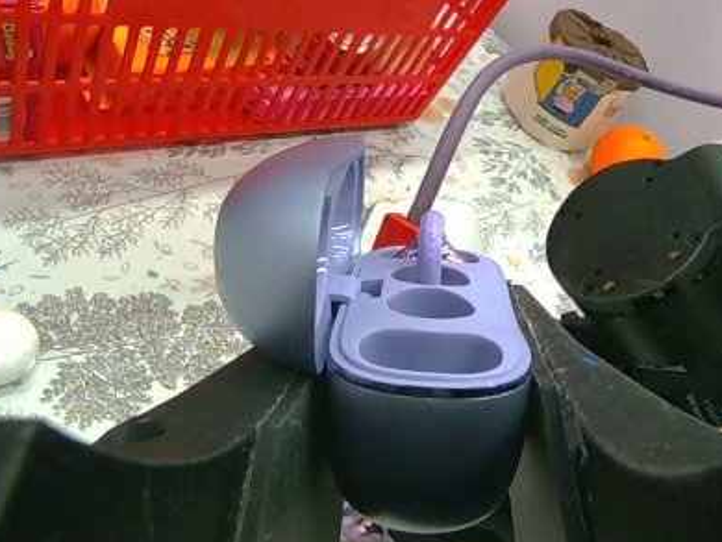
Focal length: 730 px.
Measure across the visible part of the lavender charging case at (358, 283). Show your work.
True span ≈ 5.5 cm
Endpoints: (276, 155), (499, 502)
Span in the image = sqrt((499 - 276)^2 + (502 - 155)^2) = 412 px
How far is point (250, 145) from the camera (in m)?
0.561
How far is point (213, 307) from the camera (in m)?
0.435
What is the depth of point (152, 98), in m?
0.474
